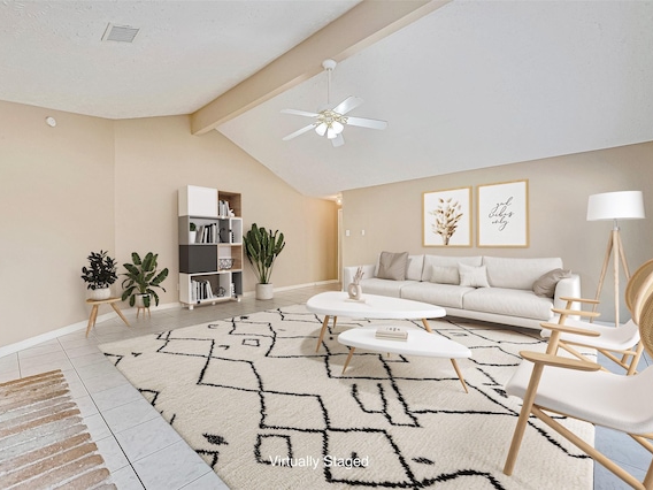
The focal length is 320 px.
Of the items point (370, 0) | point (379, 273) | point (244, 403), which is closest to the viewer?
point (244, 403)

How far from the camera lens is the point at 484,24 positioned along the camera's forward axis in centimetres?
282

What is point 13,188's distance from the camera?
10.6 ft

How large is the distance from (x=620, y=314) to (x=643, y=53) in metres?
2.90

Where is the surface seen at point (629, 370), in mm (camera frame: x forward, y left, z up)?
(2218, -2034, -847)

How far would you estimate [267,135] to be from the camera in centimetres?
558

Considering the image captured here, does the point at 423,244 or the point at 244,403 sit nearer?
the point at 244,403

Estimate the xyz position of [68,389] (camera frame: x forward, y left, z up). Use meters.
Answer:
(2.27, 1.86, -1.04)

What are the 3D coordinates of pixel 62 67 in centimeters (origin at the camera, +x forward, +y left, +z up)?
(281, 235, 158)

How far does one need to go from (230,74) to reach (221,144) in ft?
7.37

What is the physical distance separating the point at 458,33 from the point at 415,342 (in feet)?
9.01

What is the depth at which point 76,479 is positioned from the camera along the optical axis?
141 centimetres

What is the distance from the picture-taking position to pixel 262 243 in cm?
601

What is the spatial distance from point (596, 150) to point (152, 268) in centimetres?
601

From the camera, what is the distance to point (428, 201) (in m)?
5.61

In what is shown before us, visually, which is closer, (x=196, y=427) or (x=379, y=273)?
(x=196, y=427)

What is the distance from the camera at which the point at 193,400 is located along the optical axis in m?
2.11

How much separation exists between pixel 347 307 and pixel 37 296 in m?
3.39

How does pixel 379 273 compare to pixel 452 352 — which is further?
pixel 379 273

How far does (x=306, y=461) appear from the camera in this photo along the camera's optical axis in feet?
5.05

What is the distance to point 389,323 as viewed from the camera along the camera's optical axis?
4057mm

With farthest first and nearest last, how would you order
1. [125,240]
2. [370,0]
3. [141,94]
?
[125,240], [141,94], [370,0]

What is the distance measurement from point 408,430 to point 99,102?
14.8 ft
